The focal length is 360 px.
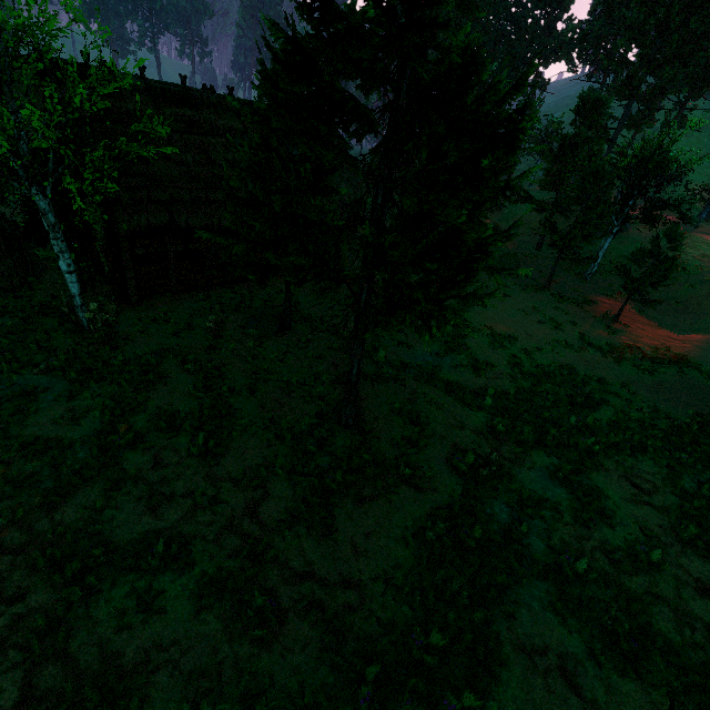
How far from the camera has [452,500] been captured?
8.50 meters

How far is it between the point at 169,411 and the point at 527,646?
9.95m

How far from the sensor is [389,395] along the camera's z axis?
37.4ft

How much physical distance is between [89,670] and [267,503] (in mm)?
3664

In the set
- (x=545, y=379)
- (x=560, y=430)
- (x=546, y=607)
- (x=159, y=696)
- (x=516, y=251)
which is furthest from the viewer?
(x=516, y=251)

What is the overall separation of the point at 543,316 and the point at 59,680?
2443 cm

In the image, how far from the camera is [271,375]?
12.0 meters

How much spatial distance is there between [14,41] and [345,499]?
13.3m

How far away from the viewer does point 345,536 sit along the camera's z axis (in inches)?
297

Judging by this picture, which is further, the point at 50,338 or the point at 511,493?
the point at 50,338

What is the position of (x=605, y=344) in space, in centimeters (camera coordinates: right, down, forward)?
(1401, -59, 1988)

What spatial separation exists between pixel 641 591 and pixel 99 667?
10079 mm

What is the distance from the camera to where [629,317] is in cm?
2473

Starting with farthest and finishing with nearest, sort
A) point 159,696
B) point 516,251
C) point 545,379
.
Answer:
1. point 516,251
2. point 545,379
3. point 159,696

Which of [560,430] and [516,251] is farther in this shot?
[516,251]

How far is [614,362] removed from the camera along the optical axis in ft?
59.8

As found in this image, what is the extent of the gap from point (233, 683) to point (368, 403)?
6.93 meters

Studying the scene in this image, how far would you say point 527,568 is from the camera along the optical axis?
7.43m

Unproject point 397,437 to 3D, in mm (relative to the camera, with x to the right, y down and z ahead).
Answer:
(1165, 2254, 9680)

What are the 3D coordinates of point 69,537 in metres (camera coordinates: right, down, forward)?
(-5.66, 3.61, 7.03)

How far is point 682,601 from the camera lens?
7348 millimetres

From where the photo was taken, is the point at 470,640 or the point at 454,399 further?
the point at 454,399

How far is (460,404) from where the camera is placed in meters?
11.9
